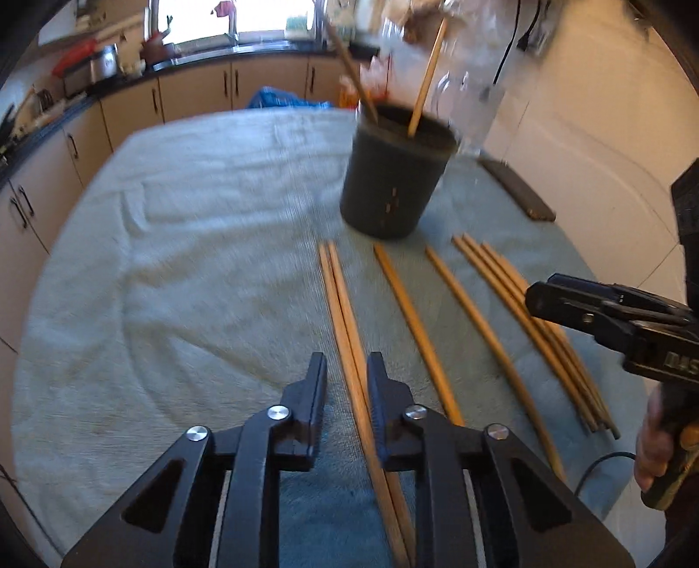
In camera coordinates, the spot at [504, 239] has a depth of 27.0 cm.
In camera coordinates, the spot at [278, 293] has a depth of 17.9 cm.
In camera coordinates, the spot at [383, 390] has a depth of 9.5 cm.
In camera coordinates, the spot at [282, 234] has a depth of 21.2 cm.
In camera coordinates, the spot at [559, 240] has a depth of 31.0 cm.
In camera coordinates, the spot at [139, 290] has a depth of 15.8 cm.
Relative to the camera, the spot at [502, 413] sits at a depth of 15.0 cm.
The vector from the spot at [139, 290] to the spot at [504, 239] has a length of 36.2 cm.
